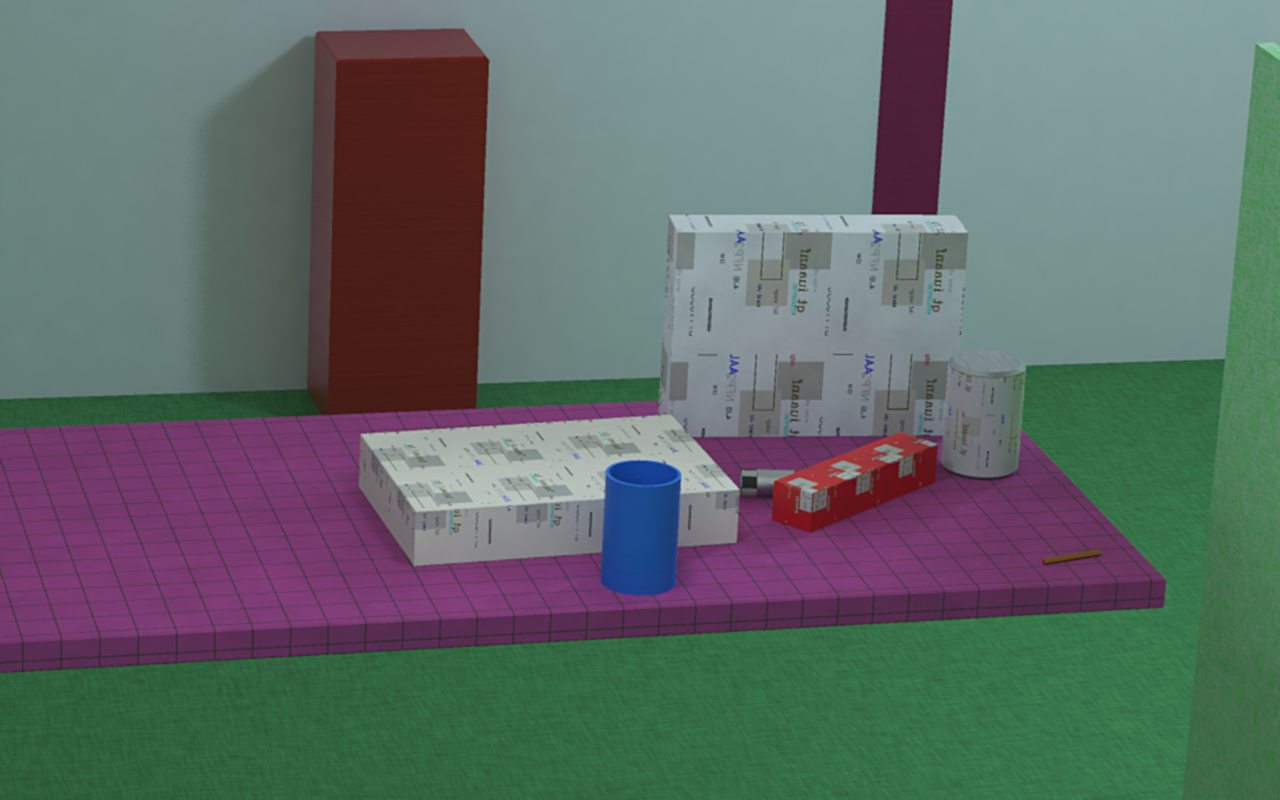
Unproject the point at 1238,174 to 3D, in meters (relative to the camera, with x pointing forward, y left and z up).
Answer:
(6.830, -0.921, 0.347)

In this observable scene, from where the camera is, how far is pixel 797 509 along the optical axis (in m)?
4.098

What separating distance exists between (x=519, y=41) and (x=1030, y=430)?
95.0 cm

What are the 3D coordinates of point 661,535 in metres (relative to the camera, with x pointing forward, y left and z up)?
(3.918, -0.019, -0.120)

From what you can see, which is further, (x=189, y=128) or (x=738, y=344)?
(x=189, y=128)

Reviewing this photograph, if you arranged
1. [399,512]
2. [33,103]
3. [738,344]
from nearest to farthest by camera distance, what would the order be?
1. [399,512]
2. [738,344]
3. [33,103]

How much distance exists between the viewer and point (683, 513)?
158.87 inches

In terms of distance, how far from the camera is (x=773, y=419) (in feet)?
14.201

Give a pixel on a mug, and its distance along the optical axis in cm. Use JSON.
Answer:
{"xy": [640, 527], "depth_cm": 391.0}

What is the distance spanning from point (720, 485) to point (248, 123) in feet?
8.265

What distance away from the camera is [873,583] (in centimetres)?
398.6

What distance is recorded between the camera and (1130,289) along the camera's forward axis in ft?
22.489

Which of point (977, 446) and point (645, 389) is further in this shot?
point (645, 389)

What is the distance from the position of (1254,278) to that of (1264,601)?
1.075 feet

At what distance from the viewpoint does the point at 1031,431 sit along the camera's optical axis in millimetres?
6575

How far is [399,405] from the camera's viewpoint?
645.6 centimetres

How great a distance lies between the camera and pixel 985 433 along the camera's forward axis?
4228mm

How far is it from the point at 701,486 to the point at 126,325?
8.503 feet
